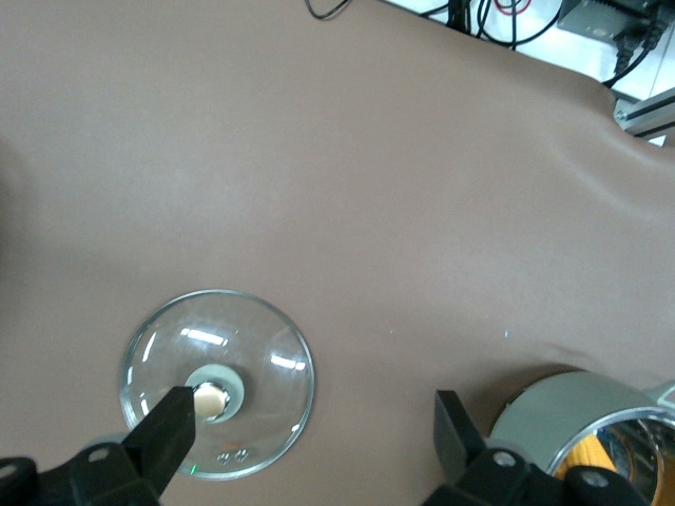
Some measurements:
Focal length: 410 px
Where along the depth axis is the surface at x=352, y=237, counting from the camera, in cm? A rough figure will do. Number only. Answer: 53
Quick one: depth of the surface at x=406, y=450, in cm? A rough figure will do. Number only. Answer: 54
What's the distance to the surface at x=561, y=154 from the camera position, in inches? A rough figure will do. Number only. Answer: 21
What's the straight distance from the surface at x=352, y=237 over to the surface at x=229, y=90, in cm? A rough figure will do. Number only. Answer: 24
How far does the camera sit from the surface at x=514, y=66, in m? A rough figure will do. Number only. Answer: 0.54
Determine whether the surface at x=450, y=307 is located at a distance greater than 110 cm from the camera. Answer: no
